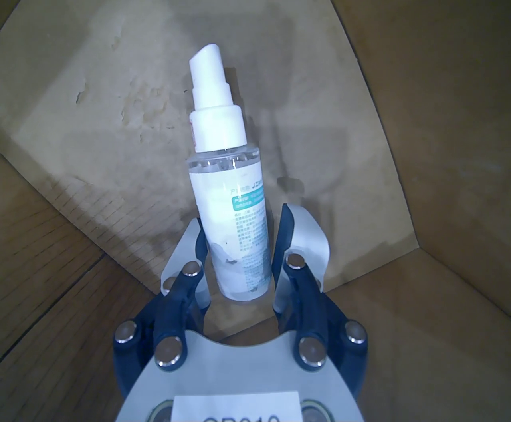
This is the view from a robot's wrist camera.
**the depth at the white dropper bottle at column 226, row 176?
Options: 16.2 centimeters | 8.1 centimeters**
8.1 centimeters

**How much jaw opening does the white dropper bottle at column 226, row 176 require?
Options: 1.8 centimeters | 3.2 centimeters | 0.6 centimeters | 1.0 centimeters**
3.2 centimeters

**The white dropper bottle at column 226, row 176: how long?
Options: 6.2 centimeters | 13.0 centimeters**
13.0 centimeters

